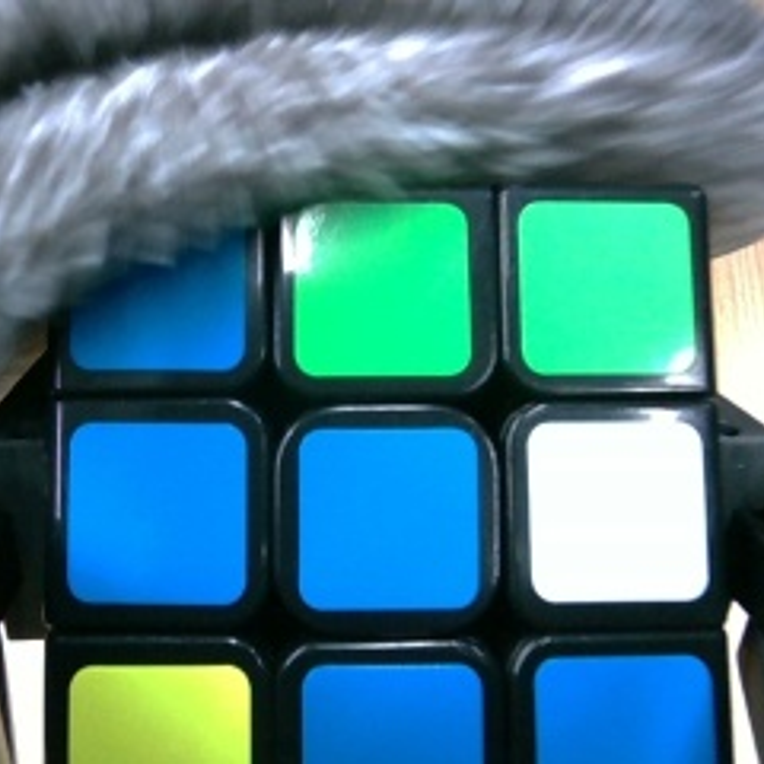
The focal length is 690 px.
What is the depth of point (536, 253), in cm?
7.3
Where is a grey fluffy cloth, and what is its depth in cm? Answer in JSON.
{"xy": [294, 103], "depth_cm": 7.8}
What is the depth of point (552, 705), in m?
0.070
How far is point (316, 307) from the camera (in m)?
0.073
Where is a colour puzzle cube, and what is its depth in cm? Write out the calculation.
Location: (389, 526)
Edge pixels: (58, 475), (714, 475)
Size in pixels = 714 - 58 = 656 px
Actual size ≈ 6.9 cm
Distance = focal length · actual size / size in pixels = 690 · 6.9 / 656 = 7.3 cm
